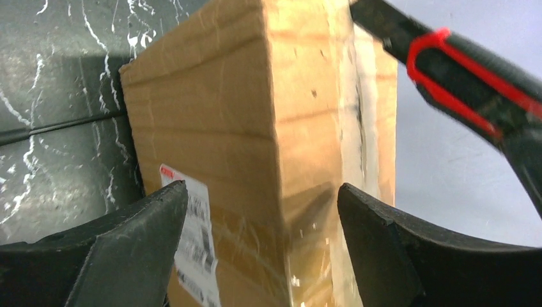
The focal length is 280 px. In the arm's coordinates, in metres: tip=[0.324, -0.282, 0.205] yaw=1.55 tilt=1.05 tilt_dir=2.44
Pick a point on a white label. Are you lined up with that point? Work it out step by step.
White label: at (196, 261)
Going straight down, the gripper lands at: (261, 189)
Error right in the image ~ 0.008 m (measured in the arm's xy plane; from this camera angle, the point appears left of the landing spot)
Error up in the image ~ -0.075 m
Image right, in the arm's axes = (cos(yaw), sin(yaw)) = (cos(1.55), sin(1.55)) = (0.021, 1.000)
Image up, in the arm's axes = (-sin(yaw), cos(yaw)) = (-1.000, 0.021)
Move = error right * image right + error up * image up = 0.008 * (0.021, 1.000) + (-0.075) * (-1.000, 0.021) = (0.075, 0.006) m
New position = tip + move = (0.324, -0.282) + (0.075, 0.006) = (0.399, -0.276) m
Distance to move = sqrt(0.075**2 + 0.006**2) = 0.075 m
Lined up (within 0.02 m)? 0.075 >= 0.02, so no
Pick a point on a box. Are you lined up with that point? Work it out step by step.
Box: at (241, 87)
Going straight down, the gripper lands at: (261, 189)
Error right in the image ~ -0.016 m
Error up in the image ~ 0.053 m
Image right, in the arm's axes = (cos(yaw), sin(yaw)) = (cos(1.55), sin(1.55)) = (0.021, 1.000)
Image up, in the arm's axes = (-sin(yaw), cos(yaw)) = (-1.000, 0.021)
Move = error right * image right + error up * image up = -0.016 * (0.021, 1.000) + 0.053 * (-1.000, 0.021) = (-0.053, -0.015) m
New position = tip + move = (0.324, -0.282) + (-0.053, -0.015) = (0.271, -0.297) m
Distance to move = sqrt((-0.053)**2 + (-0.015)**2) = 0.055 m
Lined up (within 0.02 m)? 0.055 >= 0.02, so no
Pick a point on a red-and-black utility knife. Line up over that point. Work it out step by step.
Red-and-black utility knife: at (471, 83)
Going straight down, the gripper lands at: (261, 189)
Error right in the image ~ 0.053 m
Error up in the image ~ 0.055 m
Image right, in the arm's axes = (cos(yaw), sin(yaw)) = (cos(1.55), sin(1.55)) = (0.021, 1.000)
Image up, in the arm's axes = (-sin(yaw), cos(yaw)) = (-1.000, 0.021)
Move = error right * image right + error up * image up = 0.053 * (0.021, 1.000) + 0.055 * (-1.000, 0.021) = (-0.054, 0.054) m
New position = tip + move = (0.324, -0.282) + (-0.054, 0.054) = (0.270, -0.228) m
Distance to move = sqrt((-0.054)**2 + 0.054**2) = 0.076 m
Already lined up (within 0.02 m)? 0.076 >= 0.02, so no
